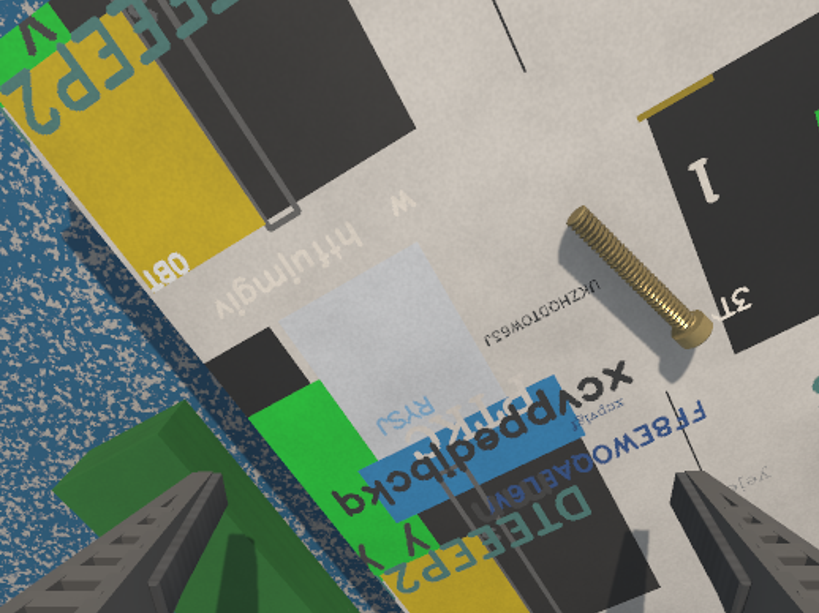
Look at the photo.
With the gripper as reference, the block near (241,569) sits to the left.
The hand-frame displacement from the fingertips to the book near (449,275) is 0.0 cm right, 4.1 cm up and 1.7 cm forward.
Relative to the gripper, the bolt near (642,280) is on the right.
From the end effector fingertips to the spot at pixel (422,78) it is 7.9 cm.
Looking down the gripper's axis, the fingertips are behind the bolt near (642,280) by 1.2 cm.
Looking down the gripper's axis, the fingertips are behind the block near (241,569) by 1.8 cm.
